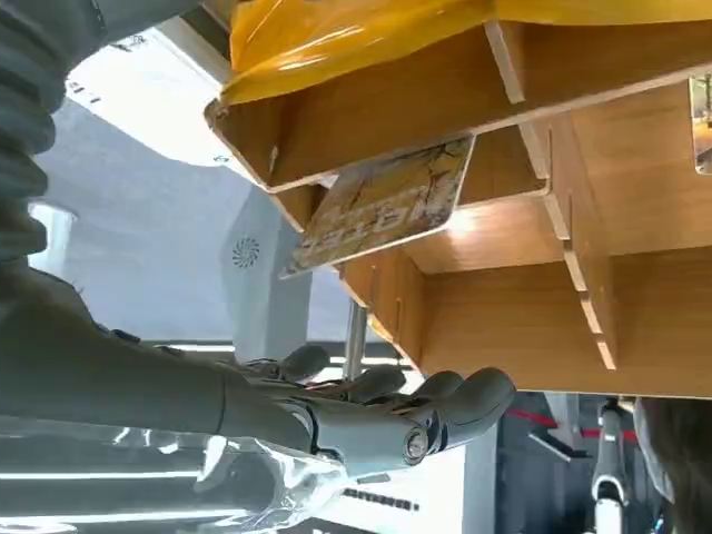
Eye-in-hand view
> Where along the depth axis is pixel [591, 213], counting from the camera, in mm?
Its depth is about 185 millimeters.
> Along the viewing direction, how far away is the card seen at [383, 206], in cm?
Roughly 13.3 centimeters from the viewpoint.
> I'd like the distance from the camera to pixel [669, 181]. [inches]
About 7.0 inches from the camera.
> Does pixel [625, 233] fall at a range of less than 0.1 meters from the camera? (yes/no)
no
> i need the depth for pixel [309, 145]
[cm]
It's about 17.6 centimeters away.
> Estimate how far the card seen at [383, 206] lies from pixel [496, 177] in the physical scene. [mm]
roughly 42 millimeters
